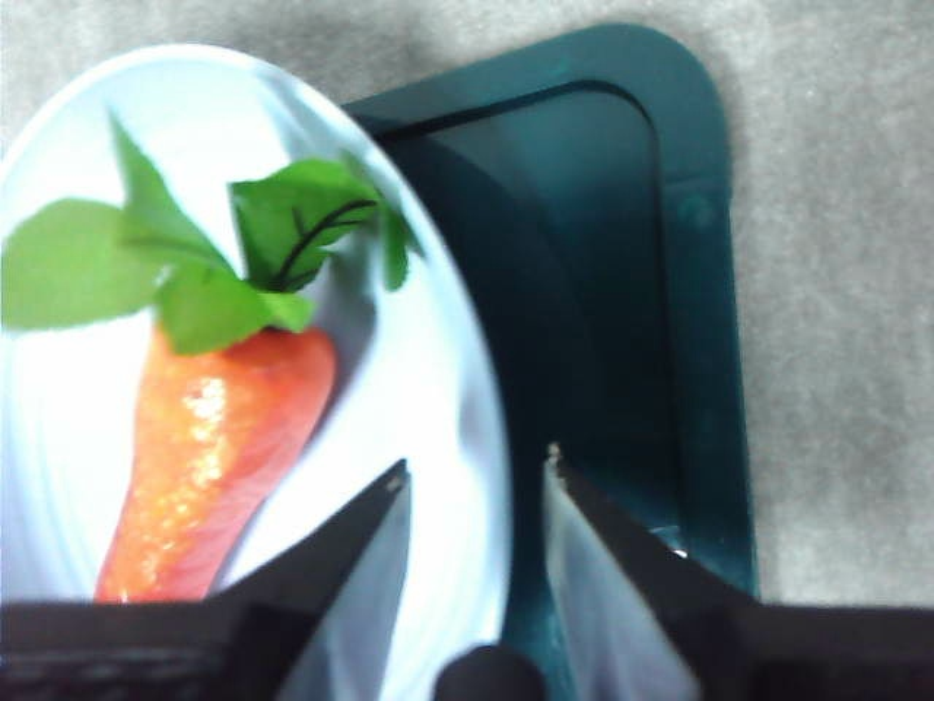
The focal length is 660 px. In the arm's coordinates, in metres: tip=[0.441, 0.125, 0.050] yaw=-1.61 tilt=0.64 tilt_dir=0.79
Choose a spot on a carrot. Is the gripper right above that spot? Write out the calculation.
Carrot: pixel (221, 454)
Going straight down, the gripper lands at: (483, 506)
Gap right in the picture ≈ -0.056 m
Gap up in the picture ≈ 0.007 m
Picture right, in the arm's axes = (cos(yaw), sin(yaw)) = (cos(-1.61), sin(-1.61)) = (-0.039, -0.999)
Picture up, in the arm's axes = (-sin(yaw), cos(yaw)) = (0.999, -0.039)
Move = gap right × picture right + gap up × picture up = -0.056 × (-0.039, -0.999) + 0.007 × (0.999, -0.039) = (0.009, 0.056) m
Goal = tip + move = (0.441, 0.125) + (0.009, 0.056) = (0.450, 0.181) m
Length of the move = √(0.009² + 0.056²) = 0.057 m
Lined up (within 0.02 m)? 0.057 ≥ 0.02, so no
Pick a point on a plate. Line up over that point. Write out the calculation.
Plate: pixel (440, 367)
Going straight down, the gripper lands at: (483, 506)
Gap right in the picture ≈ -0.017 m
Gap up in the picture ≈ 0.026 m
Picture right, in the arm's axes = (cos(yaw), sin(yaw)) = (cos(-1.61), sin(-1.61)) = (-0.039, -0.999)
Picture up, in the arm's axes = (-sin(yaw), cos(yaw)) = (0.999, -0.039)
Move = gap right × picture right + gap up × picture up = -0.017 × (-0.039, -0.999) + 0.026 × (0.999, -0.039) = (0.027, 0.016) m
Goal = tip + move = (0.441, 0.125) + (0.027, 0.016) = (0.468, 0.141) m
Length of the move = √(0.027² + 0.016²) = 0.031 m
Lined up before moving (within 0.02 m)? 0.031 ≥ 0.02, so no
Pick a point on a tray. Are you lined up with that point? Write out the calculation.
Tray: pixel (642, 292)
Going straight down, the gripper lands at: (483, 506)
Gap right in the picture ≈ 0.025 m
Gap up in the picture ≈ 0.041 m
Picture right, in the arm's axes = (cos(yaw), sin(yaw)) = (cos(-1.61), sin(-1.61)) = (-0.039, -0.999)
Picture up, in the arm's axes = (-sin(yaw), cos(yaw)) = (0.999, -0.039)
Move = gap right × picture right + gap up × picture up = 0.025 × (-0.039, -0.999) + 0.041 × (0.999, -0.039) = (0.040, -0.027) m
Goal = tip + move = (0.441, 0.125) + (0.040, -0.027) = (0.481, 0.098) m
Length of the move = √(0.040² + (-0.027)²) = 0.048 m
Lined up (within 0.02 m)? 0.048 ≥ 0.02, so no
